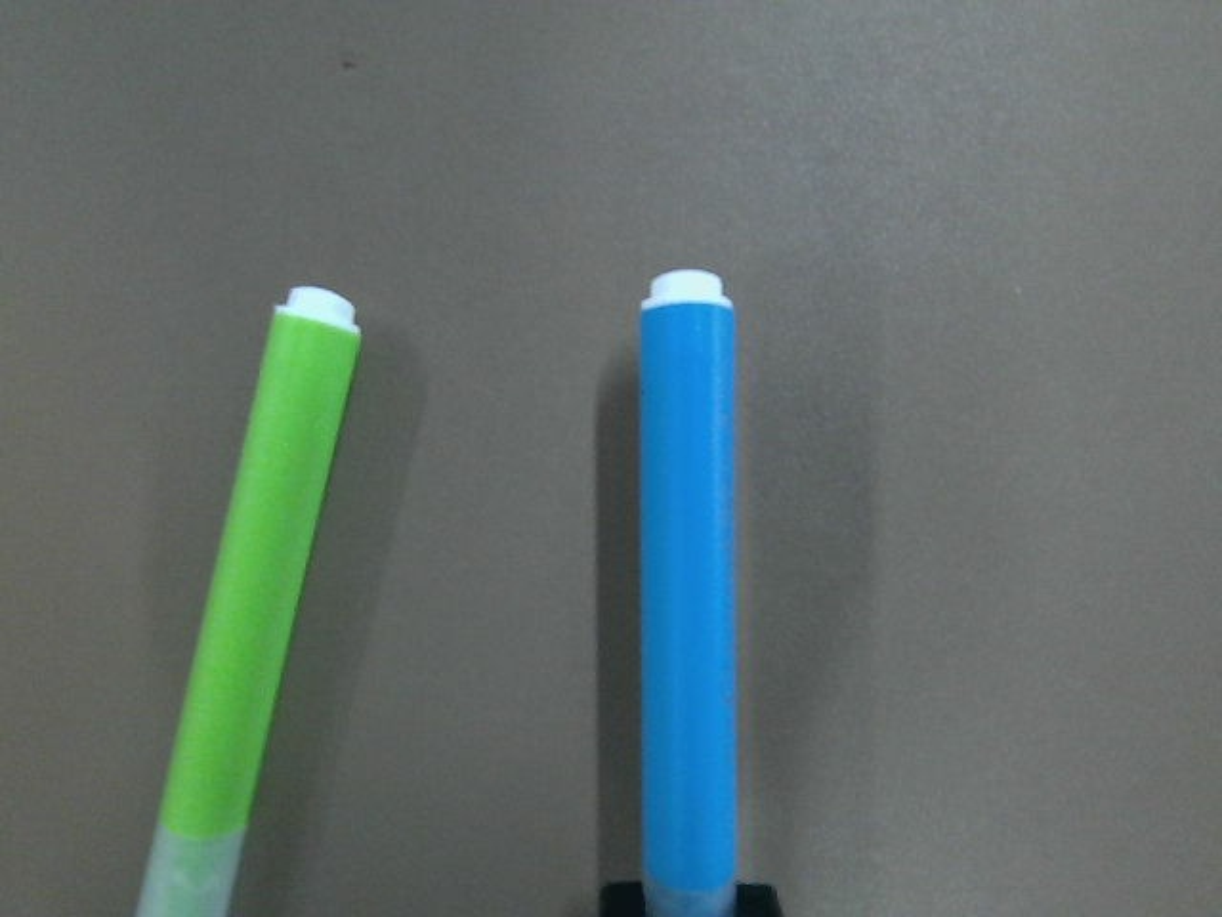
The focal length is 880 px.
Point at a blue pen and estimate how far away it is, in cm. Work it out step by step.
Position in the image: (684, 314)
Edge pixels: (643, 593), (734, 593)
Apparent size = 734 − 643 = 91 px
Physical size ≈ 1.5 cm
Depth = focal length × physical size ÷ apparent size = 880 × 1.5 ÷ 91 = 14.5 cm
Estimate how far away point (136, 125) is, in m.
0.173
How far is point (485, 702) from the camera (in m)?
0.171
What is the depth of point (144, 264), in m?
0.173
